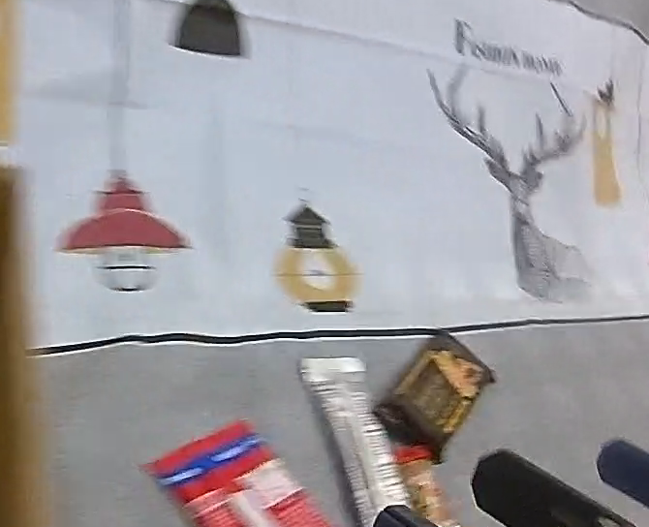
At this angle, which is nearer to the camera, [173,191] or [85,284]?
[85,284]

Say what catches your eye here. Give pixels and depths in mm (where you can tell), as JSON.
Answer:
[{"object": "dark brown-gold packet", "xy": [438, 395], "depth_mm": 450}, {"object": "small orange-yellow snack", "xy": [419, 493]}, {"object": "silver stick packet", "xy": [351, 435], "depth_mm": 413}]

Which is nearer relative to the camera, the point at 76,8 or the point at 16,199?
the point at 16,199

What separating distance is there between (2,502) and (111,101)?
27.8cm

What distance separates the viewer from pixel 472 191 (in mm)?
593

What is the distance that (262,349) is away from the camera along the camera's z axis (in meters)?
0.44

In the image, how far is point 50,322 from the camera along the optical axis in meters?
0.38

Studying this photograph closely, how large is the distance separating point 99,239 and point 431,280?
0.825ft

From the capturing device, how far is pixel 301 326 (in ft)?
1.52

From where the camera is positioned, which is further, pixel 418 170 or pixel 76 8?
pixel 418 170

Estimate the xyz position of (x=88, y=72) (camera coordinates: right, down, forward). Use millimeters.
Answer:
(-142, -122, 424)

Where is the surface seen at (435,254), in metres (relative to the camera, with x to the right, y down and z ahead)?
(0.086, -0.008, 0.555)

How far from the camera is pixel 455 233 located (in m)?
0.57

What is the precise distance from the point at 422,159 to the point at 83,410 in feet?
1.10

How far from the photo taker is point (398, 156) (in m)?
0.56

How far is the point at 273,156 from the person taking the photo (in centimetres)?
49.4

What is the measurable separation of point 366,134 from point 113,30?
0.20 meters

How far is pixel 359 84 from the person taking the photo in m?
0.54
